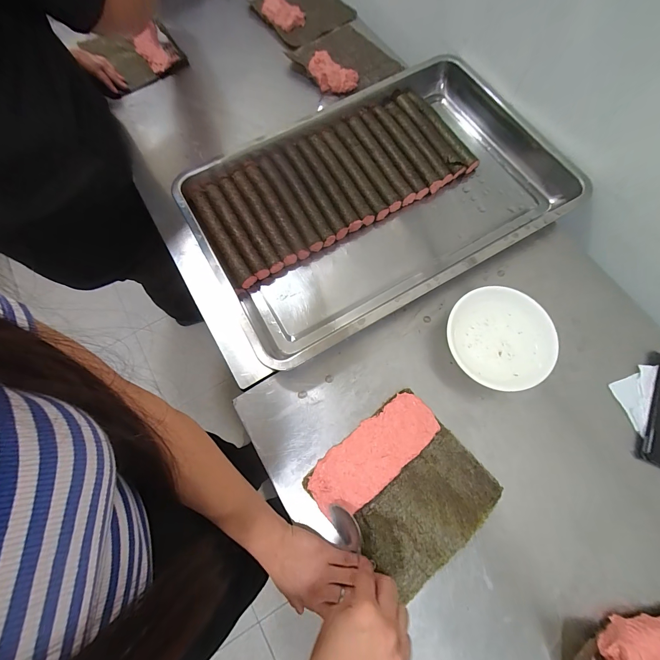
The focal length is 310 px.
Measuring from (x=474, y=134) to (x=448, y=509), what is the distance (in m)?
0.646

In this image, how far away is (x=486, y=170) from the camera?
552mm

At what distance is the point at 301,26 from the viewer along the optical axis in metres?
0.665

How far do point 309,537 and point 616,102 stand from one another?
701mm

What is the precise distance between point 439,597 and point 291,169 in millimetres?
658

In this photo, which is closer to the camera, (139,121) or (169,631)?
(169,631)

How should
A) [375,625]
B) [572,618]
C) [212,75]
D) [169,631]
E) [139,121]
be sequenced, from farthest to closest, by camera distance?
[212,75] → [139,121] → [572,618] → [375,625] → [169,631]

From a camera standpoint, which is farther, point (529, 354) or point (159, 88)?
point (159, 88)

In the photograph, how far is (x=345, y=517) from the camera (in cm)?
37.8

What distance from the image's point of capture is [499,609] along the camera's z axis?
355mm

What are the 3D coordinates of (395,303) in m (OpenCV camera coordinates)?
(0.092, -0.037, 0.430)

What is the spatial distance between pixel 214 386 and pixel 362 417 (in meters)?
0.963

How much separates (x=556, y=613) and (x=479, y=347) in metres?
0.321

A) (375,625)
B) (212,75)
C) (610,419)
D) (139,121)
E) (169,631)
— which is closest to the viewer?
(169,631)

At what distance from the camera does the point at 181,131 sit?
0.615m

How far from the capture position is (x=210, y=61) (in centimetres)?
73.8

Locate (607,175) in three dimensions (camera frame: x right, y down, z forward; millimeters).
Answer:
(433, -241, 481)

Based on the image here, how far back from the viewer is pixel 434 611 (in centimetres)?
36.3

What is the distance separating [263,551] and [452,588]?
0.234 metres

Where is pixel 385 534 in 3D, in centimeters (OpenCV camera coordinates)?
(7.1, 26.0, 38.5)

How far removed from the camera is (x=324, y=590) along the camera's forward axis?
35.5cm

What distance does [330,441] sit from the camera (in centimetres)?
42.1
